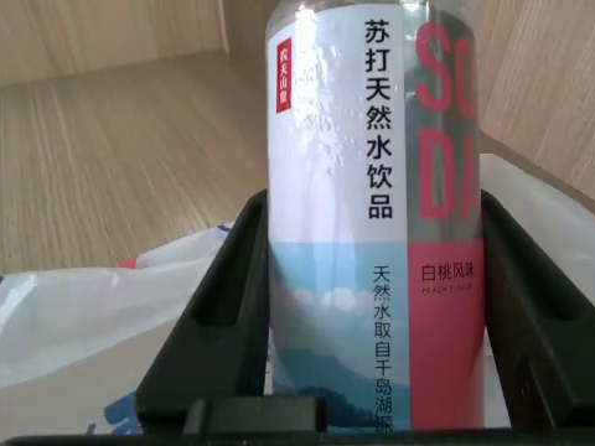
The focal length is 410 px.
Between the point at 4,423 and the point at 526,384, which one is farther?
the point at 4,423

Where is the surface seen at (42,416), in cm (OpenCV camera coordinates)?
(-8.8, 6.7, 14.8)

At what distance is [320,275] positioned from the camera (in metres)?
0.09

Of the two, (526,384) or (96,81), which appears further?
(96,81)

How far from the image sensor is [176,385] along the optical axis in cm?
6.8

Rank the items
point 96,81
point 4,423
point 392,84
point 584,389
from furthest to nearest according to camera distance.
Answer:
point 96,81, point 4,423, point 392,84, point 584,389

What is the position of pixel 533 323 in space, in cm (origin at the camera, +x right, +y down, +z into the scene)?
(4.4, 1.9, 7.2)

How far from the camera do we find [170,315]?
15.3cm

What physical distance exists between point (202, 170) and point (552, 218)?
0.26m

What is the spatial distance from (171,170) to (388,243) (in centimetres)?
27.9

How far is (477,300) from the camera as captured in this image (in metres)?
0.09

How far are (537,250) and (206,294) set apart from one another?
0.07 meters

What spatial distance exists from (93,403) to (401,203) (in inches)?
5.40

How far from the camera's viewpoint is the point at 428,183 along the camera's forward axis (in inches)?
3.22

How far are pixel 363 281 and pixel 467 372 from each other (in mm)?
34

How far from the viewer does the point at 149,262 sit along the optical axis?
0.502ft

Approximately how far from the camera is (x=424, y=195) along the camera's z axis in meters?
0.08

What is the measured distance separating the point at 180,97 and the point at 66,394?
0.34m

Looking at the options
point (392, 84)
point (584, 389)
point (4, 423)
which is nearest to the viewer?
point (584, 389)

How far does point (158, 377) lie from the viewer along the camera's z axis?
0.228 ft

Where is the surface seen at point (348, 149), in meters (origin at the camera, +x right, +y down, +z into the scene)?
(0.010, -0.015, 0.082)

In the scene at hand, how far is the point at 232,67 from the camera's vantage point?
48.7cm

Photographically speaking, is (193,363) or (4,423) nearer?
(193,363)
